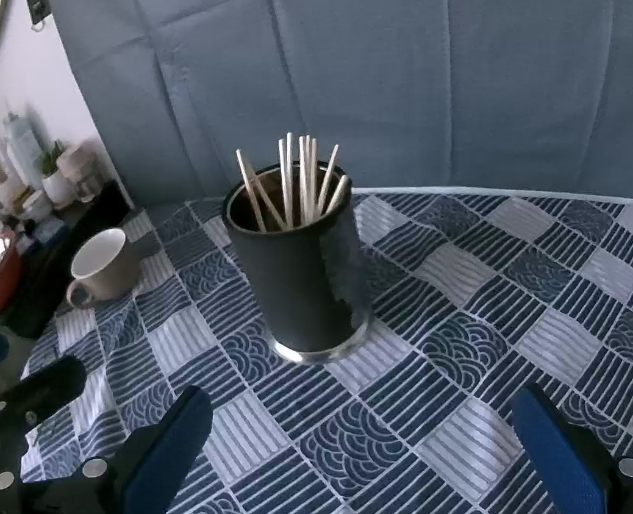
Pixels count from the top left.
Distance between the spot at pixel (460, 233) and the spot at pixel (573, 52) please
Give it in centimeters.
29cm.

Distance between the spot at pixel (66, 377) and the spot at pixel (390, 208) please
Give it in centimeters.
47cm.

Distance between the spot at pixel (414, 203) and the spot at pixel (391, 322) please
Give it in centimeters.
21cm.

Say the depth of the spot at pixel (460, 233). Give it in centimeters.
47cm.

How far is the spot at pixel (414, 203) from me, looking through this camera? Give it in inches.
21in.

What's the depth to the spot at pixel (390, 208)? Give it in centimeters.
53cm.

